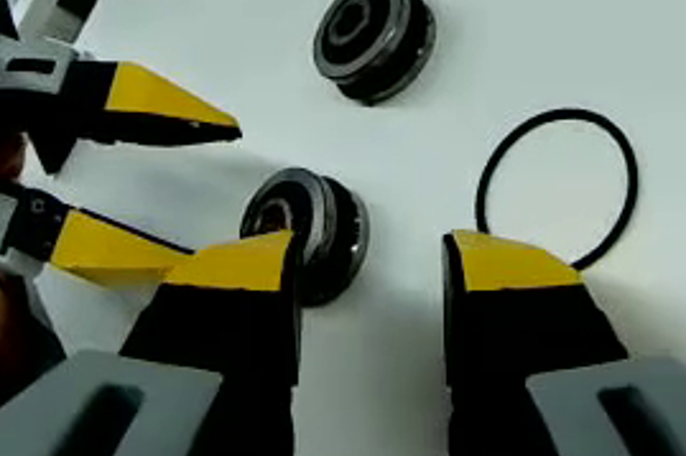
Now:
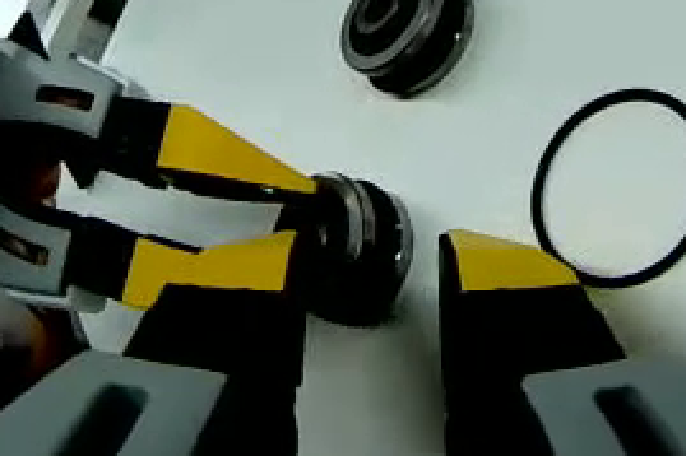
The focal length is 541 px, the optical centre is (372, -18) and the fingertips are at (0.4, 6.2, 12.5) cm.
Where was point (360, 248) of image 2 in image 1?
[324, 240]
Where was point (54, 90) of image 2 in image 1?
[26, 61]
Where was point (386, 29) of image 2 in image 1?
[355, 41]
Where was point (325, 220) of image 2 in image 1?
[296, 210]
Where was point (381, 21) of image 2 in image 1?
[351, 34]
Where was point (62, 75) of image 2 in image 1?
[33, 50]
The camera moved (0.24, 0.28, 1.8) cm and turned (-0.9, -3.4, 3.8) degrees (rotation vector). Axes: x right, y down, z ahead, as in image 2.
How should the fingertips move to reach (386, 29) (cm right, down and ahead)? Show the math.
In image 1: (355, 41)
Lens distortion: small
Corrected for the turn = (355, 41) rotated by (0.9, 3.4, -3.8) degrees = (391, 32)
Disparity in x = 391 - 386 = 5 px, too small to triangulate
Depth by eye: about 15.6 cm
Right of the camera = (x - centre x) * depth / focal length = (386 - 372) * 15.6 / 541 = 0.4 cm
Down from the camera = (y - centre y) * depth / focal length = (29 - (-18)) * 15.6 / 541 = 1.4 cm
From the fingertips = (right, down, depth) - fingertips = (0.4, 1.4, 15.6) - (0.4, 6.2, 12.5) = (0.0, -4.8, 3.1) cm
Between the fingers? no
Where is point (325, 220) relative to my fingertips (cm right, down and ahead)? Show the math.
In image 1: (296, 210)
Lens distortion: too large to triangulate
Depth by eye: about 13.2 cm
Right of the camera: about -1.2 cm
Down from the camera: about 6.3 cm
From the fingertips = (right, down, depth) - fingertips = (-1.2, 6.3, 13.2) - (0.4, 6.2, 12.5) = (-1.6, 0.1, 0.7) cm
Between the fingers? maybe
